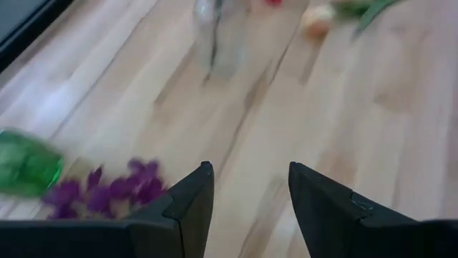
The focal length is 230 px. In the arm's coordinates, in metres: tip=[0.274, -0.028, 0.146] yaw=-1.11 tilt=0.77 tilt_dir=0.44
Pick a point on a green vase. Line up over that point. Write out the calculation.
Green vase: pixel (26, 164)
Spot straight below the gripper: (239, 207)
Error right in the picture ≈ -0.221 m
Error up in the picture ≈ 0.039 m
Picture right, in the arm's axes = (cos(yaw), sin(yaw)) = (cos(-1.11), sin(-1.11)) = (0.445, -0.896)
Picture up, in the arm's axes = (-sin(yaw), cos(yaw)) = (0.896, 0.445)
Move = error right · picture right + error up · picture up = -0.221 · (0.445, -0.896) + 0.039 · (0.896, 0.445) = (-0.063, 0.215) m
Goal = tip + move = (0.274, -0.028) + (-0.063, 0.215) = (0.211, 0.187) m
Length of the move = √((-0.063)² + 0.215²) = 0.224 m
Lined up to begin with (within 0.02 m)? 0.224 ≥ 0.02, so no
